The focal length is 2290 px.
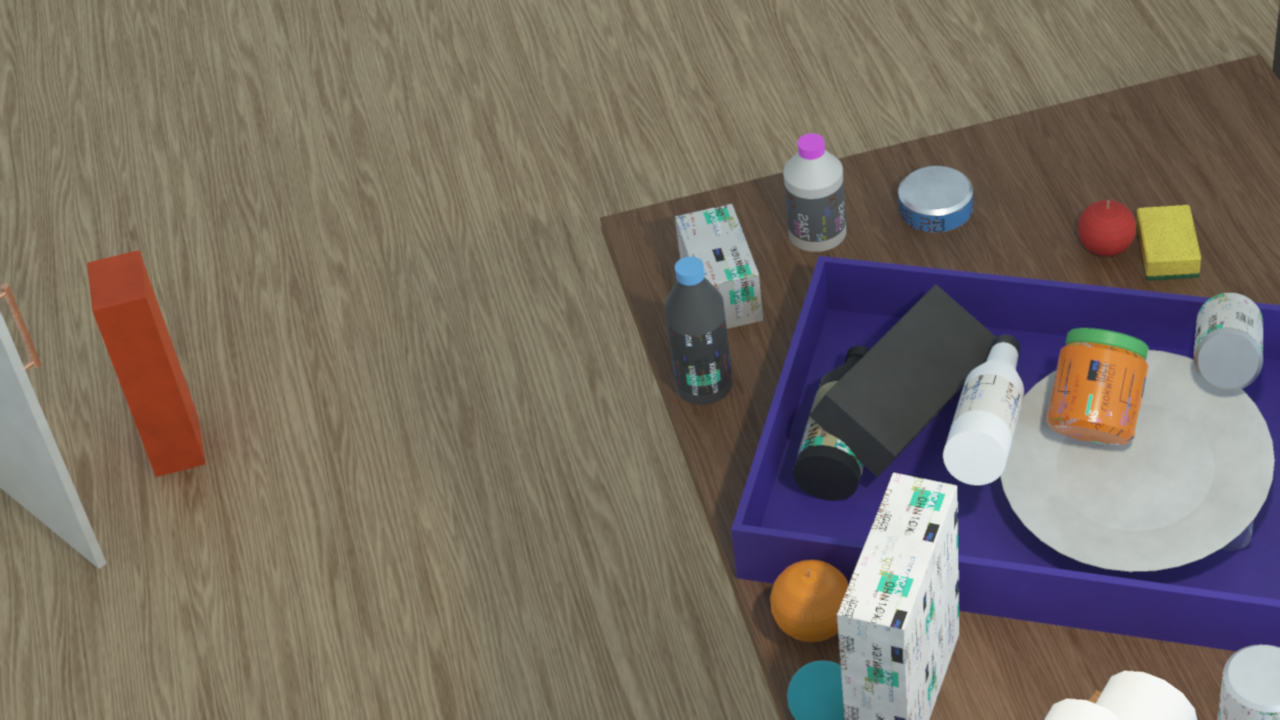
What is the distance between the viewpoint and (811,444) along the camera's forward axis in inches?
91.63

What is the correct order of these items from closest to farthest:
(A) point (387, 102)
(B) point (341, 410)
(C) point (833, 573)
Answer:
(C) point (833, 573) < (B) point (341, 410) < (A) point (387, 102)

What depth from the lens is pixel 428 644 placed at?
128.37 inches

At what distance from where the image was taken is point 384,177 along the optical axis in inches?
157.75

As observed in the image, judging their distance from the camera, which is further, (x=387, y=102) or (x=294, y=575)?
(x=387, y=102)

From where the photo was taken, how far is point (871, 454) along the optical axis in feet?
7.57

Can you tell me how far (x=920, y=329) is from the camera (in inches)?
93.89

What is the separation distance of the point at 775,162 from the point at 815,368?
1.47 m

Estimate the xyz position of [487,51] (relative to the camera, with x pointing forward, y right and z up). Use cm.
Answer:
(423.3, -28.1, 56.9)

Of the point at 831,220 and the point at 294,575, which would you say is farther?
the point at 294,575

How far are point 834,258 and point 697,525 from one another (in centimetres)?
93.7

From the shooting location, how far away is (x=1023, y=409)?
2.34 meters

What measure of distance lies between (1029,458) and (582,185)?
1.75 m

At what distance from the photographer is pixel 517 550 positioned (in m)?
3.37

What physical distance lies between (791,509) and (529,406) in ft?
4.16

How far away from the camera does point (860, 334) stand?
99.25 inches

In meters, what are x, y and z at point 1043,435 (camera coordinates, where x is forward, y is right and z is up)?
(2.323, 0.409, -0.076)
